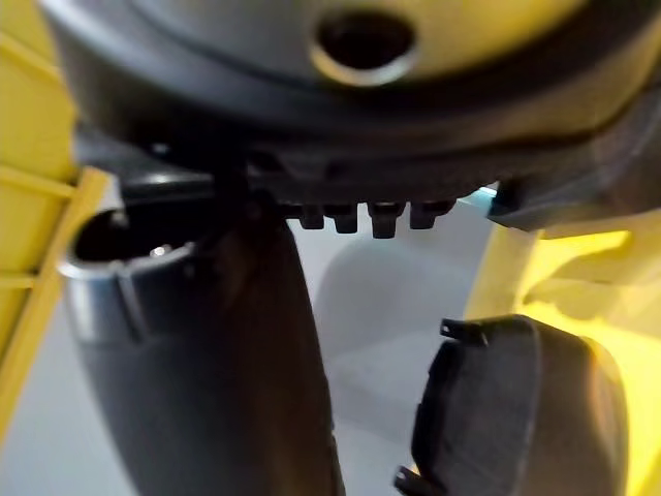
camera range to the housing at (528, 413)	10 centimetres.
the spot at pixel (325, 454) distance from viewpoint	7 centimetres.
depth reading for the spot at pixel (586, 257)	11 centimetres.
